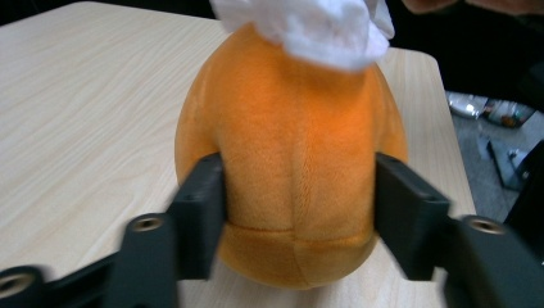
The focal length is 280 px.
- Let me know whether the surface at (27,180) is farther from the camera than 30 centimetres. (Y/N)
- N.
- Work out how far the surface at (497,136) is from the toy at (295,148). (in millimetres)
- 1704 millimetres.
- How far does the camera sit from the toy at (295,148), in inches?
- 3.1 inches.
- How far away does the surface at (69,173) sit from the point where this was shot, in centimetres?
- 20.5 centimetres.
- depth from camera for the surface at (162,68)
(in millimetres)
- 325 millimetres.
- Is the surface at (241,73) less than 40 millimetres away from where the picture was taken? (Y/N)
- N.
